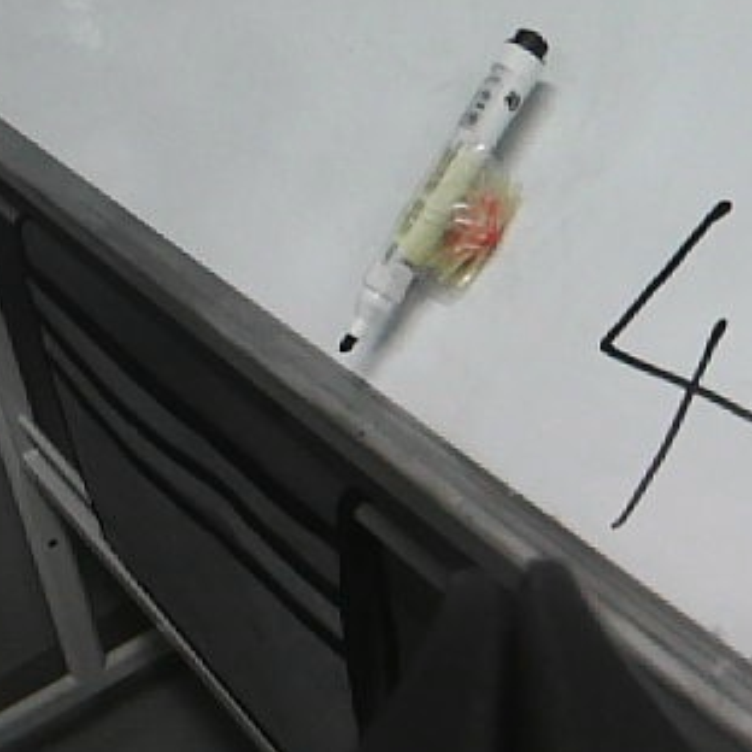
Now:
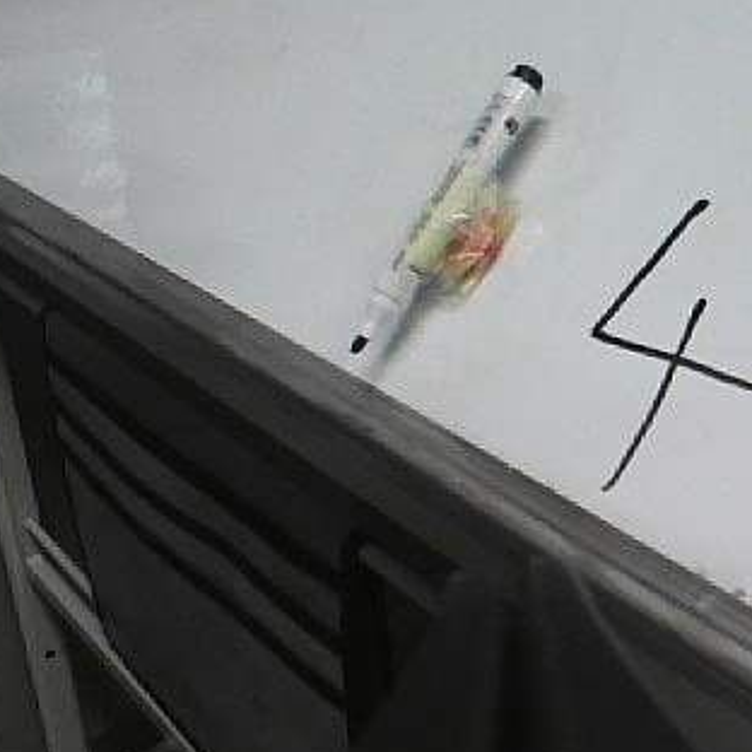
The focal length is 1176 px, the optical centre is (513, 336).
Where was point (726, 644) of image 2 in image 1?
[744, 722]
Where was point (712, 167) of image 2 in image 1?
[733, 165]
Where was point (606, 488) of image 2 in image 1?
[615, 525]
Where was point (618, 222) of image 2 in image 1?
[629, 218]
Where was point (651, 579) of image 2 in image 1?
[664, 637]
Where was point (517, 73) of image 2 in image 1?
[518, 39]
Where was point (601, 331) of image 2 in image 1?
[610, 345]
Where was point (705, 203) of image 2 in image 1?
[726, 206]
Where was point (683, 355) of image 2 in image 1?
[700, 383]
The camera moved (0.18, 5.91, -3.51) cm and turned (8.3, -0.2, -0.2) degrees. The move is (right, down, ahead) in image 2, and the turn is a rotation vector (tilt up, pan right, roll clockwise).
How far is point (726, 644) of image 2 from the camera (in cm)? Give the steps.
Match in image 1: (744, 722)
Lens distortion: small
Without the rotation = (744, 722) rotated by (-8.3, 0.2, 0.2) degrees = (761, 923)
Shift in y = 923 - 644 = 279 px
Pixels from centre = 923 - 336 = 587 px
Depth = (focal length * move down - pixels from centre * move ahead) / shift = (1176 * 5.91 - 587 * (-3.51)) / 279 = (6950.16 - (-2060.37)) / 279 = 9010.53 / 279 = 32.3 cm
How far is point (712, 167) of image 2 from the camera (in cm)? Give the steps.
Match in image 1: (733, 165)
Lens distortion: small
Without the rotation = (733, 165) rotated by (-8.3, 0.2, 0.2) degrees = (735, 337)
Shift in y = 337 - 167 = 170 px
Pixels from centre = 337 - 336 = 1 px
Depth = (focal length * move down - pixels from centre * move ahead) / shift = (1176 * 5.91 - 1 * (-3.51)) / 170 = (6950.16 - (-3.51)) / 170 = 6953.67 / 170 = 40.9 cm
